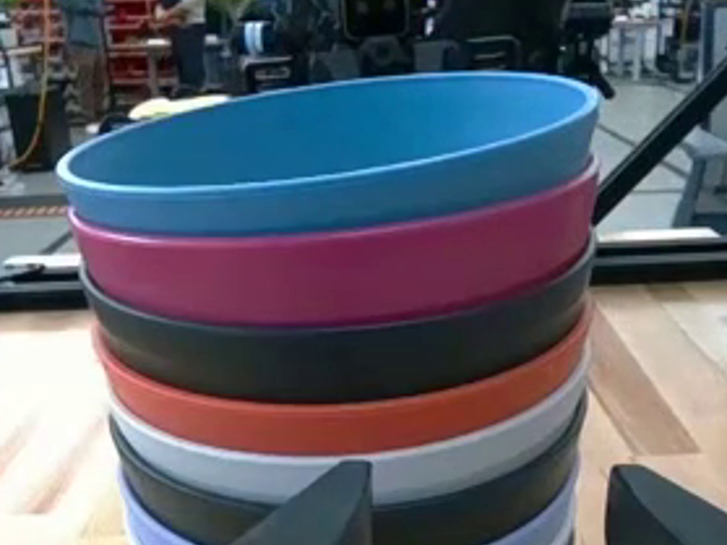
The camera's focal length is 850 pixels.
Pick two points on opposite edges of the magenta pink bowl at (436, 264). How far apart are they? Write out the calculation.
Real span ≈ 12.0 cm
Edges: (95, 280), (588, 231)
Span in pixels = √((588 - 95)² + (280 - 231)²) = 495 px
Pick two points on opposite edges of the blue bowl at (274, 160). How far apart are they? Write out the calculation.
Real span ≈ 12.7 cm
Edges: (68, 190), (593, 124)
Span in pixels = √((593 - 68)² + (190 - 124)²) = 529 px
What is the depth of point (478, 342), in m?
0.19
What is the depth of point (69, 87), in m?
5.33
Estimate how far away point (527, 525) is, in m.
0.23
